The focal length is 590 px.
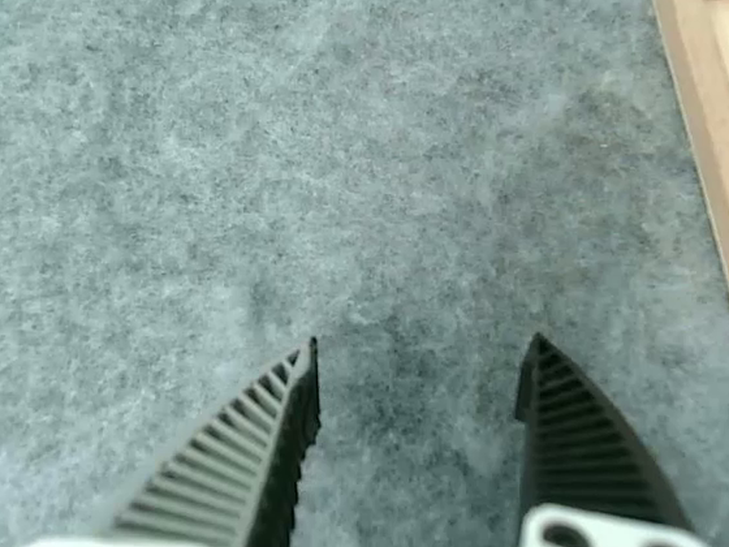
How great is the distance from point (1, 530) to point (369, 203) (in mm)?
104

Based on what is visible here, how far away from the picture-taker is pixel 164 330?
13.1cm

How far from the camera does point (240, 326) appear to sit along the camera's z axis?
13.0cm

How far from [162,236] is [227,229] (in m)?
0.01

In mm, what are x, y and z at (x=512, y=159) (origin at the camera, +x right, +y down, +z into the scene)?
(34, -26, 135)

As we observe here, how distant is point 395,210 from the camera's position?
13.3cm

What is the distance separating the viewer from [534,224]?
132 millimetres

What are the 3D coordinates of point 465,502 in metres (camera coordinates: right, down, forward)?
(0.020, 0.046, 0.120)

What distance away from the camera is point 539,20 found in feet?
0.47

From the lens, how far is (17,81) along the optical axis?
0.462 ft

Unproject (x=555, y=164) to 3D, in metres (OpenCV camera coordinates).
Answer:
(0.044, -0.025, 0.135)

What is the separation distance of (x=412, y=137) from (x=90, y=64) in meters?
0.08

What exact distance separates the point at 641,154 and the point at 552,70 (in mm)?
28

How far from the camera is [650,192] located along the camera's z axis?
5.21 inches

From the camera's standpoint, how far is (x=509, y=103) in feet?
0.45

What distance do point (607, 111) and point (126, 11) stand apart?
0.386 ft

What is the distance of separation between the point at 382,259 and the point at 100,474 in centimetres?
7.5

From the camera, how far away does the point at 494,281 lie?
0.13m
